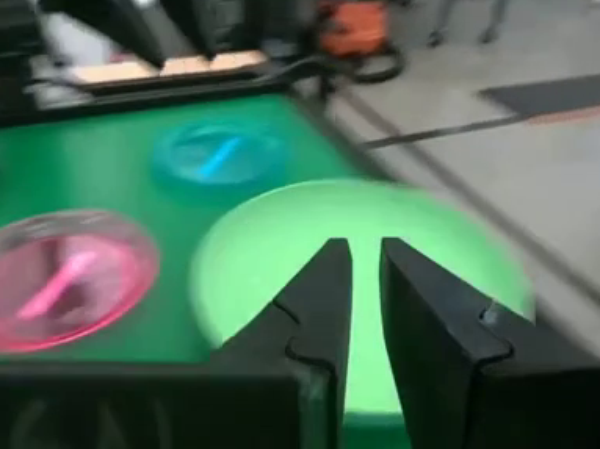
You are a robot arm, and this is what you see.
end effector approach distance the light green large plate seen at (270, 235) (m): 0.317
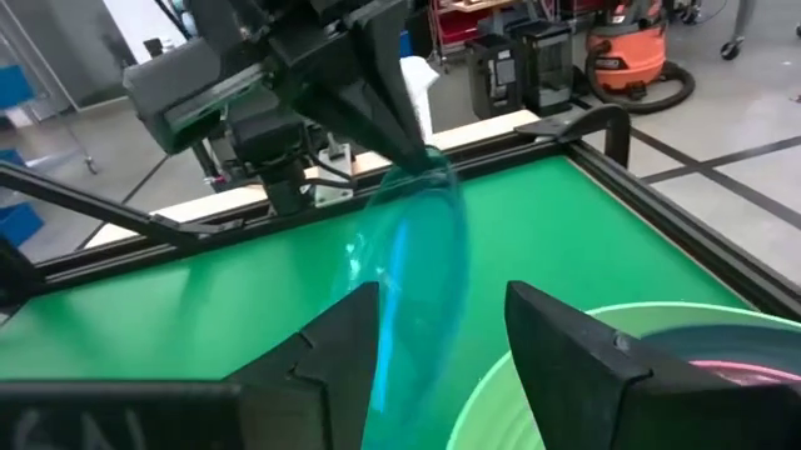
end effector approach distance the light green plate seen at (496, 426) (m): 0.073
